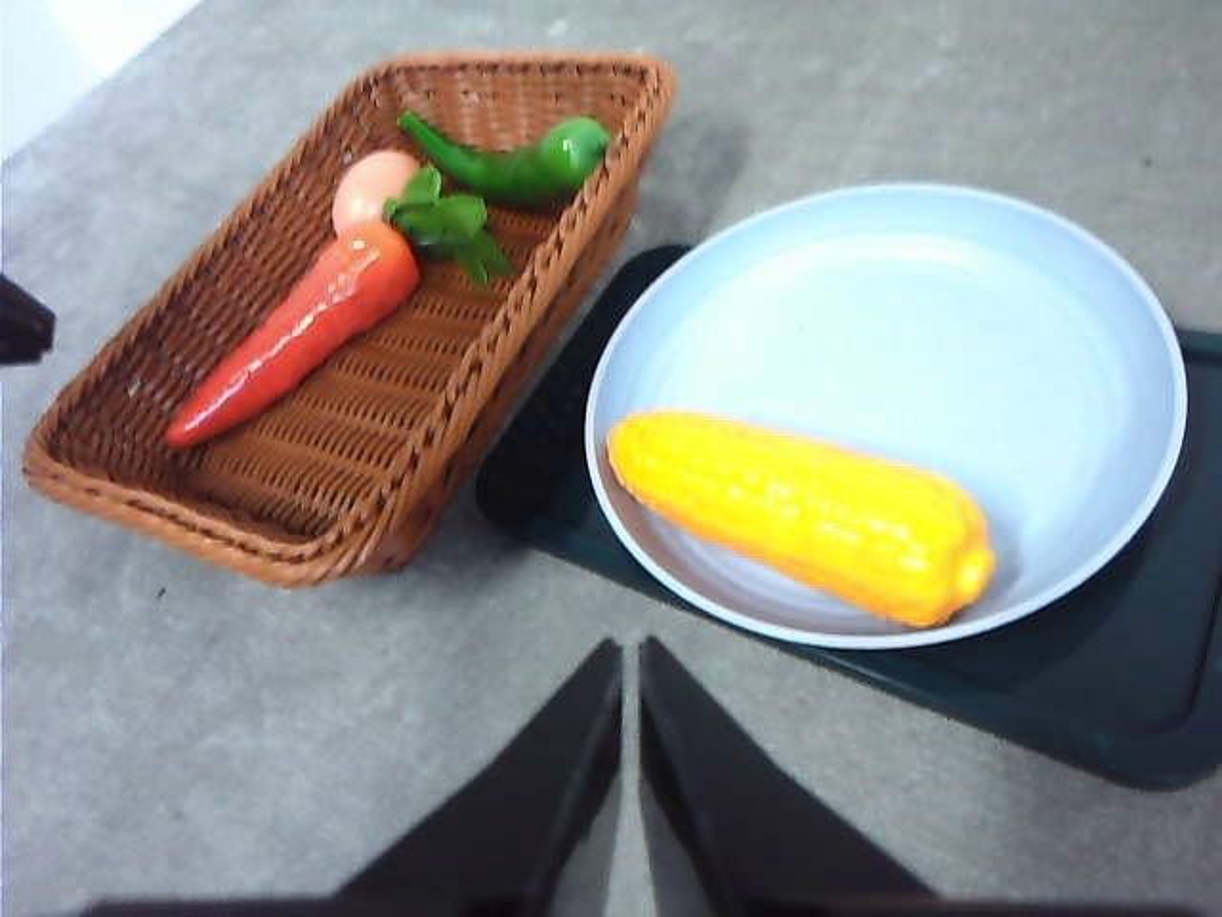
1. How wide should I open the fingers to get around the orange-yellow corn @ column 799, row 514? Report lengths in centimeters. No need to be exact. Leave out the unit.
4
2. The round pinkish fruit @ column 373, row 186 is how far from the flat black tray @ column 1125, row 709? Report lengths in centimeters. No need to be exact. Leave out the unit.
37
3. Which is largest, the round pinkish fruit @ column 373, row 186 or the orange-yellow corn @ column 799, row 514?
orange-yellow corn
4. In terms of depth, which comes first from the camera: the flat black tray @ column 1125, row 709 or the light-blue plate @ column 917, row 304?
flat black tray
5. Estimate the camera's range to the orange-yellow corn @ column 799, row 514. Report lengths in centimeters. No need to be exact. Leave out the unit.
26
6. Let me know the depth of the green chili pepper @ column 506, row 165. Report lengths in centimeters. No need to be exact. Leave out the unit.
41
